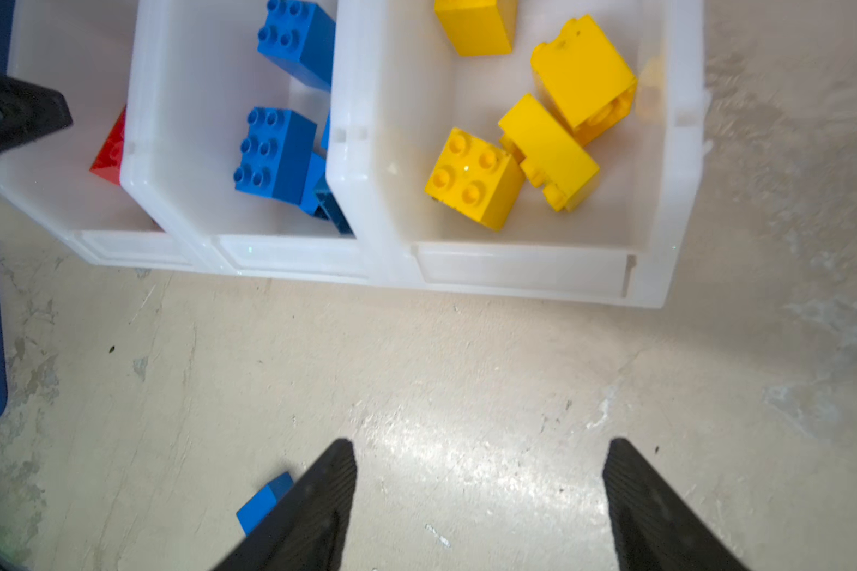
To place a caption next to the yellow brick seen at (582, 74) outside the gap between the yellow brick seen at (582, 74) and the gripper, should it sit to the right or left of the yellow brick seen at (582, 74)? right
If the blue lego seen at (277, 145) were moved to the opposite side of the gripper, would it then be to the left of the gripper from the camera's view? no
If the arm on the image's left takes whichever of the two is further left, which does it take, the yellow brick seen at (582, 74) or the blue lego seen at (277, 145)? the blue lego
